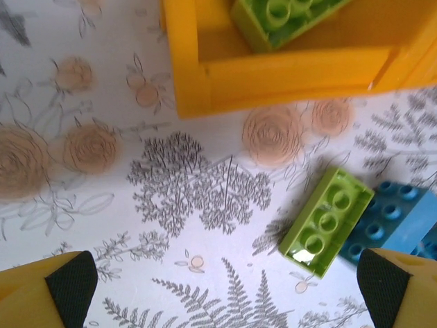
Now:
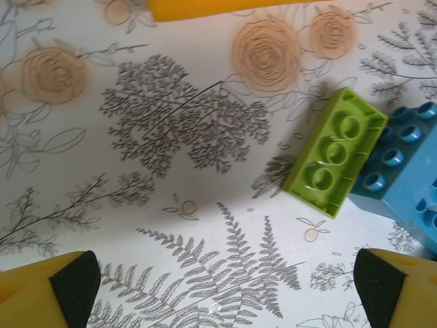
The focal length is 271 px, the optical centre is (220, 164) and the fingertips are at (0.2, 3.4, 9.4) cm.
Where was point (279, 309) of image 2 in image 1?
out of view
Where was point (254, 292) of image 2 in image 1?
out of view
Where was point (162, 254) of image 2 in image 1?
[172, 301]
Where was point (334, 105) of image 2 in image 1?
[329, 181]
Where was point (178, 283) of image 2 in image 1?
[184, 325]
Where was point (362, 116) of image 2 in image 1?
[352, 189]
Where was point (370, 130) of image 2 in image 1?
[358, 202]
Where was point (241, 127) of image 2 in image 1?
[246, 194]
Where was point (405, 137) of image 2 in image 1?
[387, 215]
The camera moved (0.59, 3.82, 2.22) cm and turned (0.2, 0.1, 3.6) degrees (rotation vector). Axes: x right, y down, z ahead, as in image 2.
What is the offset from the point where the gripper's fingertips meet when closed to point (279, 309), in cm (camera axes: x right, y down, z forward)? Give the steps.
Match in image 1: out of view, so can't triangulate
Depth ~ 15.6 cm
Right of the camera ~ 3.4 cm
Down from the camera ~ 8.5 cm
From the fingertips = (right, down, depth) - fingertips = (3.4, 8.5, 15.6) - (0.2, 3.4, 9.4) = (3.2, 5.1, 6.2) cm
Is that point where the fingertips would close? no
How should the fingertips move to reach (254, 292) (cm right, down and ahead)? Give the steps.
Match in image 1: out of view, so can't triangulate
Depth ~ 15.2 cm
Right of the camera = (x - centre x) * depth / focal length = (254 - 220) * 15.2 / 271 = 1.9 cm
Down from the camera = (y - centre y) * depth / focal length = (292 - 164) * 15.2 / 271 = 7.2 cm
From the fingertips = (right, down, depth) - fingertips = (1.9, 7.2, 15.2) - (0.2, 3.4, 9.4) = (1.7, 3.8, 5.8) cm
Is that point where the fingertips would close? no
